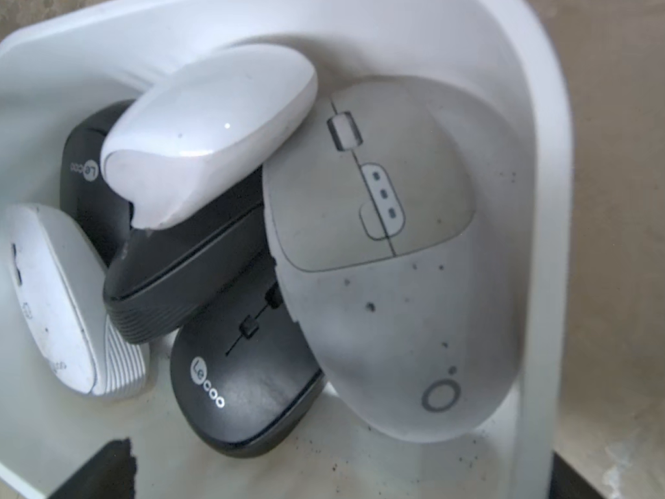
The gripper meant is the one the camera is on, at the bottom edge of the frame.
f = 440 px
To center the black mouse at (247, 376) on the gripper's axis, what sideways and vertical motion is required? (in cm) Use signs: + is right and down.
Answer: -2.7, 2.3
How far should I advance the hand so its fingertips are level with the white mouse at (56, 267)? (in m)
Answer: 0.087
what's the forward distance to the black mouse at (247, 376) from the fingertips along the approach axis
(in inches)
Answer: 2.0
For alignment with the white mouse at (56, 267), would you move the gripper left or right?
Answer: left
